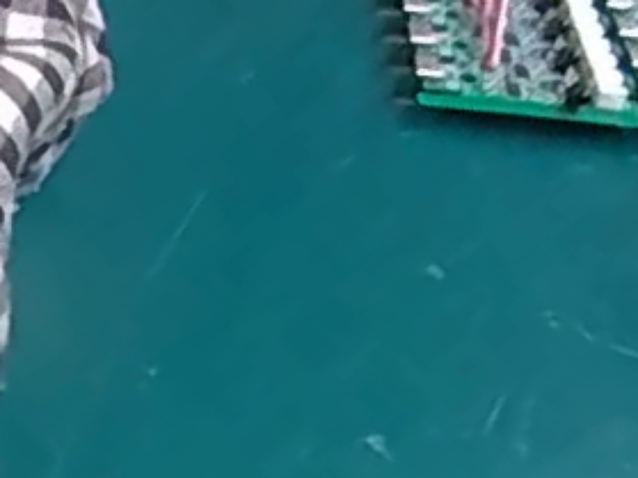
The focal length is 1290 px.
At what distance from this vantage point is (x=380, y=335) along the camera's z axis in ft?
0.931

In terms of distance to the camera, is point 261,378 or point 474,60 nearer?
point 261,378

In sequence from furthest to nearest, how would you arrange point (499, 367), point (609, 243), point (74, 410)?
point (609, 243) → point (499, 367) → point (74, 410)

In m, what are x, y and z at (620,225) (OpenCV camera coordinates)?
(0.075, -0.003, 0.329)

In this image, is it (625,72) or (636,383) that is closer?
(636,383)

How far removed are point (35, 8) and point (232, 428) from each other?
9.0 centimetres

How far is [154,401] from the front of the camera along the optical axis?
0.257 m

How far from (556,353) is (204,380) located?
0.080 metres

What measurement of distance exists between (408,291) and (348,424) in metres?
0.047

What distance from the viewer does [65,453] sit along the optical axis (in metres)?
0.241

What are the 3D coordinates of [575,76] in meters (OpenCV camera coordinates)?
(0.069, -0.044, 0.353)

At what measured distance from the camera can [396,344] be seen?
0.924ft

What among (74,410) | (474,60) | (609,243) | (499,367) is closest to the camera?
(74,410)

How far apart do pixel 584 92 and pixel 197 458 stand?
15.7 cm

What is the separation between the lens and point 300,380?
0.269 metres

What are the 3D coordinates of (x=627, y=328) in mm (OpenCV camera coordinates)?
(70, 20, 296)

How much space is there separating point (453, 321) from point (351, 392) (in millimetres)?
35

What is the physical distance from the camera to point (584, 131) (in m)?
0.351

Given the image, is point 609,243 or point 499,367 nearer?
point 499,367

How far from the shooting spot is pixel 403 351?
0.280 metres

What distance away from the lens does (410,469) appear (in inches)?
10.02

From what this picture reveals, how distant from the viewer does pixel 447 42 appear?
1.194ft

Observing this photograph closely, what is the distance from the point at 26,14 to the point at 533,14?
7.42 inches
